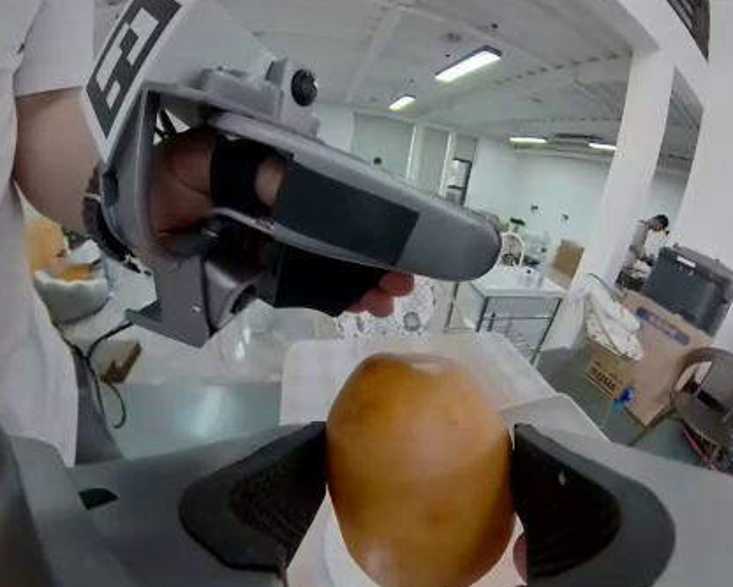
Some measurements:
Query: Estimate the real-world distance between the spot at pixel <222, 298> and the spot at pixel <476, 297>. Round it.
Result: 1.7 m
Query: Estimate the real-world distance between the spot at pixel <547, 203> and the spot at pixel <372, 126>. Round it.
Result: 4.1 m
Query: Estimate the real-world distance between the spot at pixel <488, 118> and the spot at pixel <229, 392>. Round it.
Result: 6.2 m
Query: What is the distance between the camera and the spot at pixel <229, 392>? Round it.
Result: 1.3 m
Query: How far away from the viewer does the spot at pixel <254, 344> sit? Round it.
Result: 2.2 m
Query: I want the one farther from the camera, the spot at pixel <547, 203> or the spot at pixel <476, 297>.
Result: the spot at pixel <547, 203>
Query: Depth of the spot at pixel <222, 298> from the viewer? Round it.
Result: 0.1 m
